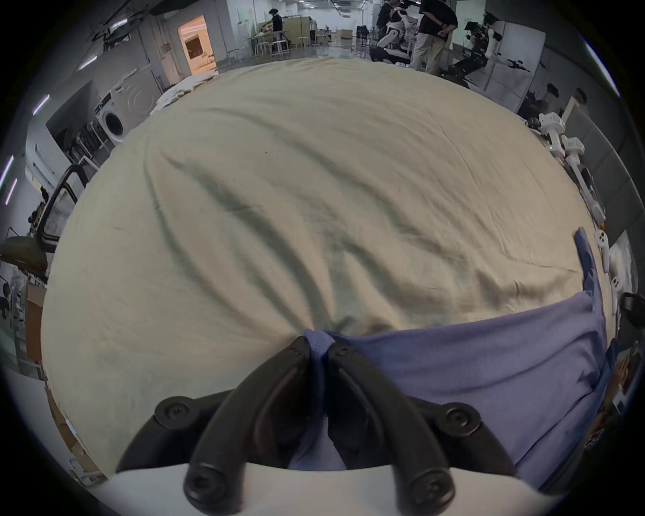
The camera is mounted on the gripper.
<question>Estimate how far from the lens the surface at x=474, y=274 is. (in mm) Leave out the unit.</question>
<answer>107</answer>
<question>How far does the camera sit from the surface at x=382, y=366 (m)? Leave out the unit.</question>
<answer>0.101</answer>
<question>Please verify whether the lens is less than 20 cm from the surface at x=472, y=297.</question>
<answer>yes</answer>
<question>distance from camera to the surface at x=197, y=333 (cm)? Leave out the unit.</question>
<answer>9.6</answer>
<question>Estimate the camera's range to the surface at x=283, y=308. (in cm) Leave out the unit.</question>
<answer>10.2</answer>
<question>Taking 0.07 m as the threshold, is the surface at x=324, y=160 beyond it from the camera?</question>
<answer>yes</answer>
